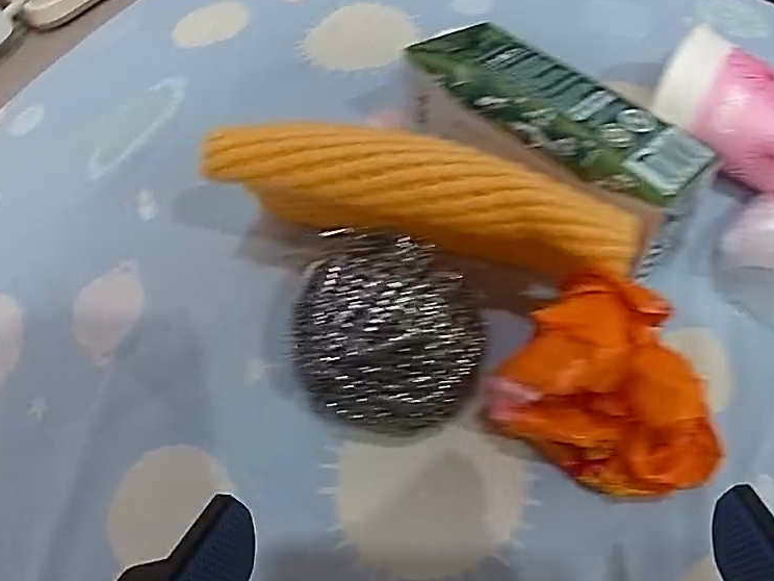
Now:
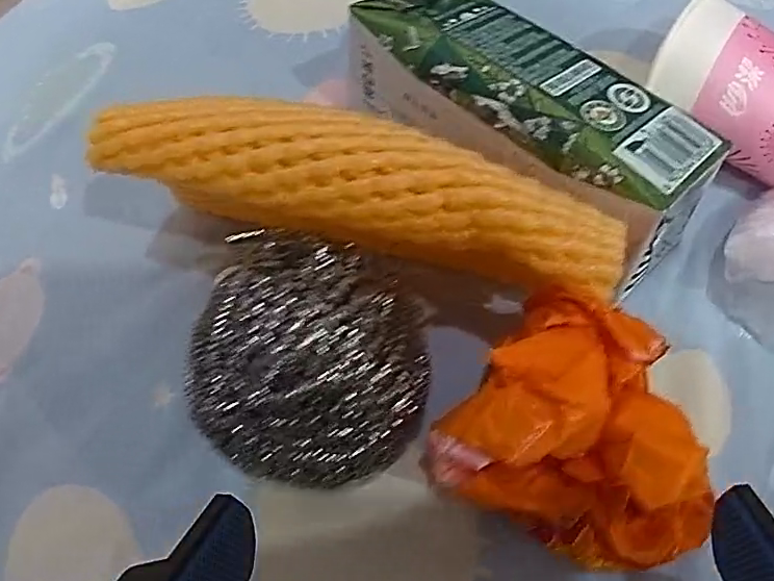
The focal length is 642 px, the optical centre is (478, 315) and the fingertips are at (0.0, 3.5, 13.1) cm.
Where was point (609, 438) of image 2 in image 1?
[631, 377]
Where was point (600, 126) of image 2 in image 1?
[615, 144]
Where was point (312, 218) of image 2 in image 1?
[395, 215]
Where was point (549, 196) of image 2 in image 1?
[577, 197]
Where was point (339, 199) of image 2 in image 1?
[417, 200]
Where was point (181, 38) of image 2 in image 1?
[247, 73]
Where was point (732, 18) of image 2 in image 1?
[723, 49]
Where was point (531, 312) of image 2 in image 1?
[564, 290]
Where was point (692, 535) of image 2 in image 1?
[702, 466]
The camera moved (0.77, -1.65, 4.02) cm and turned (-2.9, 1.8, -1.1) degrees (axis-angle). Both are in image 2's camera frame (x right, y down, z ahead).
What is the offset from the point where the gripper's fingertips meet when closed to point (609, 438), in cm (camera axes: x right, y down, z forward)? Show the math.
Match in image 1: (631, 377)
Lens distortion: small
Without the rotation = (631, 377) rotated by (2.9, -1.8, 1.1) degrees = (608, 347)
Disparity in y = 347 - 438 = -91 px
Pixels from centre = 347 - 315 = 32 px
Depth = (focal length · move down - pixels from centre · move ahead) / disparity = (642 · (-1.65) - 32 · 4.02) / (-91) = (-1059.3 - 128.64) / (-91) = -1187.94 / (-91) = 13.1 cm
Right of the camera = (x - centre x) · depth / focal length = (609 - 478) · 13.1 / 642 = 2.7 cm
Down from the camera = (y - centre y) · depth / focal length = (438 - 315) · 13.1 / 642 = 2.5 cm
From the fingertips = (right, down, depth) - fingertips = (2.7, 2.5, 13.1) - (0.0, 3.5, 13.1) = (2.7, -1.0, 0.0) cm
Between the fingers? maybe
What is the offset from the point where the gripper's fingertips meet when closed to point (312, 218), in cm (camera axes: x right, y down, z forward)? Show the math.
Match in image 1: (395, 215)
Lens distortion: small
Without the rotation = (395, 215) rotated by (2.9, -1.8, 1.1) degrees = (376, 179)
Disparity in x = 376 - 312 = 64 px
Pixels from centre = 376 - 478 = -102 px
Depth = (focal length · move right - pixels from centre · move ahead) / disparity = (642 · 0.77 - (-102) · 4.02) / 64 = (494.34 - (-410.04)) / 64 = 904.38 / 64 = 14.1 cm
Right of the camera ≈ -3.8 cm
Down from the camera ≈ -2.2 cm
From the fingertips = (right, down, depth) - fingertips = (-3.8, -2.2, 14.1) - (0.0, 3.5, 13.1) = (-3.8, -5.7, 1.0) cm
Between the fingers? no
